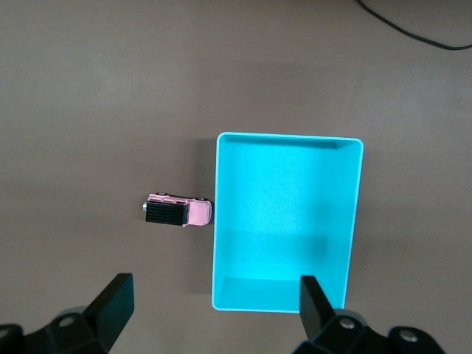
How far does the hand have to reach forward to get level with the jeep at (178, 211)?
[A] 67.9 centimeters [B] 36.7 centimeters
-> [B]
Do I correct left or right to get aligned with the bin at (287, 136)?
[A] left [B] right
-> [B]
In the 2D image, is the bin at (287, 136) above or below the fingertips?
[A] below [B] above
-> [B]
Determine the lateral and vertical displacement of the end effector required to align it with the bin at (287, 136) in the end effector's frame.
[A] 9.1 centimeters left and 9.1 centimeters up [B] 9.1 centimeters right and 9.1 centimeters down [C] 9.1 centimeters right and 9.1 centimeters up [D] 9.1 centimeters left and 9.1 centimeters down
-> [C]
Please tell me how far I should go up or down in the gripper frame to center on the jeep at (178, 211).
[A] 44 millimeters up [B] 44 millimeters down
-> [B]
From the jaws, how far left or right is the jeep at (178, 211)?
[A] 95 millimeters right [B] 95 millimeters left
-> [B]
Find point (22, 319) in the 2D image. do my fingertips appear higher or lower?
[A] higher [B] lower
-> [A]
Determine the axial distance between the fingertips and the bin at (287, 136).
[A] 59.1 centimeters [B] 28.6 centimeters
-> [B]
